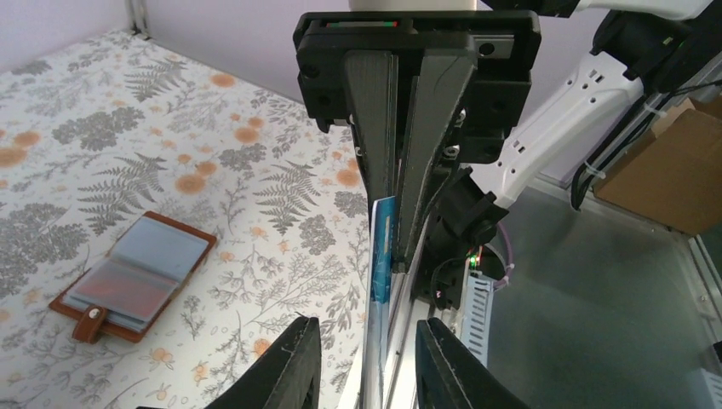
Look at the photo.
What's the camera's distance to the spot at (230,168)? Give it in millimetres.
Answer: 590
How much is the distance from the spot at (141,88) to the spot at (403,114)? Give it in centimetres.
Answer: 68.4
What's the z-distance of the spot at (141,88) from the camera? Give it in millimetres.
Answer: 664
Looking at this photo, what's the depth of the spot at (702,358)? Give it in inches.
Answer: 22.6
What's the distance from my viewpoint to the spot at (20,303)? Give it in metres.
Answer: 0.390
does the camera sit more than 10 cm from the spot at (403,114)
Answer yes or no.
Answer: Yes
